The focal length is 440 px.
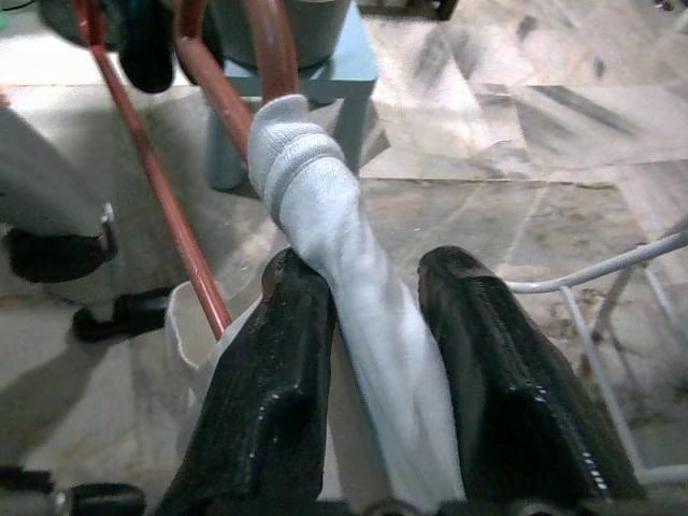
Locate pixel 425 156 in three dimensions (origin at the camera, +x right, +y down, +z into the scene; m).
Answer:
(0.209, -0.245, 1.107)

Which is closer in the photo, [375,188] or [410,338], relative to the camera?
[410,338]

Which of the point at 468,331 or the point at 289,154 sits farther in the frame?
the point at 289,154

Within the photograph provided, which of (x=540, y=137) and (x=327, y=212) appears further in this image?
(x=540, y=137)

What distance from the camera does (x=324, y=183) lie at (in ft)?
0.28

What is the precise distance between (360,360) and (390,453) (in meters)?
0.02

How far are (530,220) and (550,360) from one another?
1119 millimetres

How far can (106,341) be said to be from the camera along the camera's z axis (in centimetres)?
75.9

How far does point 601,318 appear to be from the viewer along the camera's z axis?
3.262 feet

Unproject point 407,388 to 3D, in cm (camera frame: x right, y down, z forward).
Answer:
(1.1, 2.3, 7.2)

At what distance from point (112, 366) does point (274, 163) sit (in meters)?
0.78

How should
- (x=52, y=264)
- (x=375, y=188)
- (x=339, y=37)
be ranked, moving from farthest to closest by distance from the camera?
(x=375, y=188), (x=339, y=37), (x=52, y=264)

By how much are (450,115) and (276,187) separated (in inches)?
47.50

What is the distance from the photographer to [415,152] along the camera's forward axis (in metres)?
1.10

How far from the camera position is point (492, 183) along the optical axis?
1.12 metres

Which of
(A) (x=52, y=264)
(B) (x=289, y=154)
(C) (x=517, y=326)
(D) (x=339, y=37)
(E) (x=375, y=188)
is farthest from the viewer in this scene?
(E) (x=375, y=188)

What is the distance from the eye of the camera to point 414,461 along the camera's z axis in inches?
2.77

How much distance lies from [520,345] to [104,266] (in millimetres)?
542

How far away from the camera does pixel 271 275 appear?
85 millimetres

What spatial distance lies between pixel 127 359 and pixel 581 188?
116.2 centimetres

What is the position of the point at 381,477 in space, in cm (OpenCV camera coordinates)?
(0.6, 3.8, 7.4)

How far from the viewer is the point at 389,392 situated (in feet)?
0.24

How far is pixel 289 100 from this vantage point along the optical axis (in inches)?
3.66
